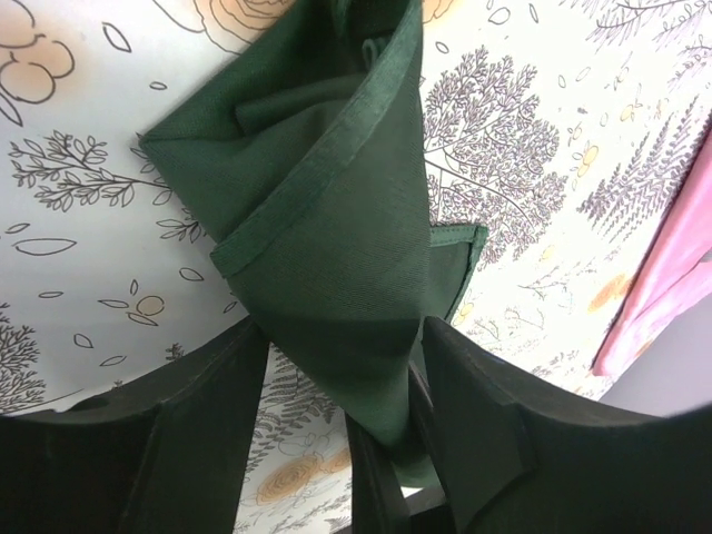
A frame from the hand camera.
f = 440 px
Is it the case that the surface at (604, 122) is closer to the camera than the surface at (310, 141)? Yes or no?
no
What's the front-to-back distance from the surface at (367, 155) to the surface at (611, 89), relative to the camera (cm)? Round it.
My estimate is 8 centimetres.
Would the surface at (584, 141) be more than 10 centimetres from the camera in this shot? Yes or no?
yes
